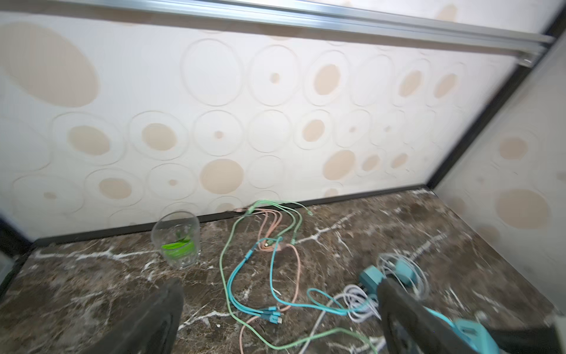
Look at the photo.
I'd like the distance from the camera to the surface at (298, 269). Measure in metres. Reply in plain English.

Approximately 0.445 m.

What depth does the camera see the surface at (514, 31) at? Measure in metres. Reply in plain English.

Its depth is about 0.423 m.

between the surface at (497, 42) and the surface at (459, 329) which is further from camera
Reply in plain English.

The surface at (497, 42) is farther.

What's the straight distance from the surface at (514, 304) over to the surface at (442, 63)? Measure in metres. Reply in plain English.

I'd say 0.541 m.

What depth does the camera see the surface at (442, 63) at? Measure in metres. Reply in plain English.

Estimated at 0.458 m.

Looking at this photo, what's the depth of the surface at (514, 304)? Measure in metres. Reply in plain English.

Maybe 0.447 m.

